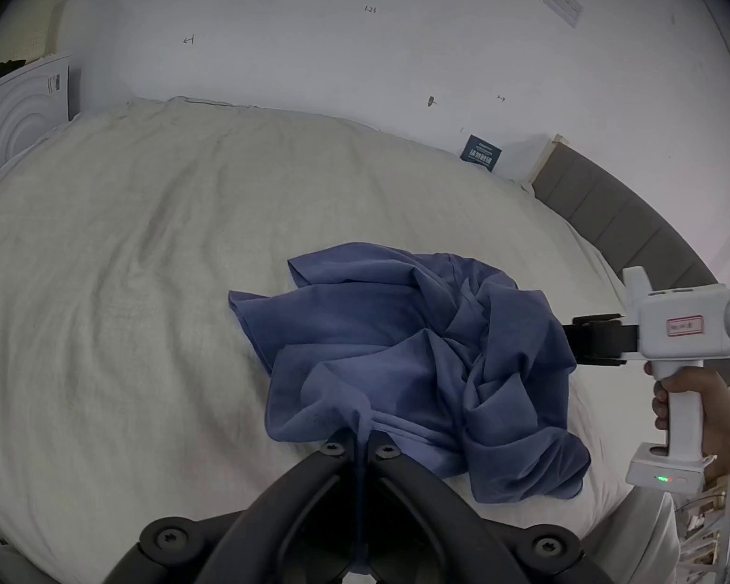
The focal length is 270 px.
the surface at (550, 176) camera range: 0.914 metres
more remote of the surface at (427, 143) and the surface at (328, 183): the surface at (427, 143)
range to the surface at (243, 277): 0.218 metres
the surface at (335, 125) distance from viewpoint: 0.728 metres
